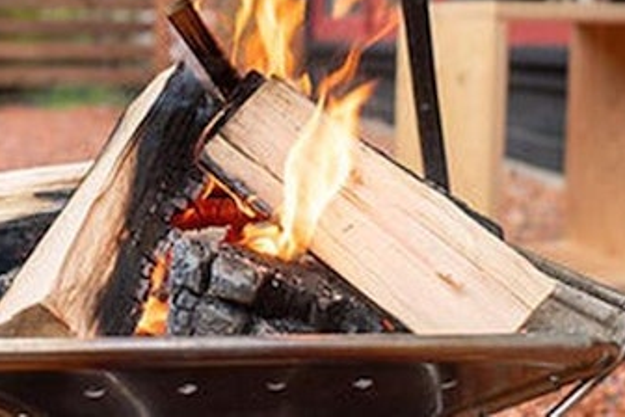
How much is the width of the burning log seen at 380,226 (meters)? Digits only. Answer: 0.073
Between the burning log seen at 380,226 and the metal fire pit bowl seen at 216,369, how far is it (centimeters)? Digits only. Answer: 19.9
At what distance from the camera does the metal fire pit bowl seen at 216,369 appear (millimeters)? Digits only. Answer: 945
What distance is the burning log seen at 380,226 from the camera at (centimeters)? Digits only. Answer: 110.5
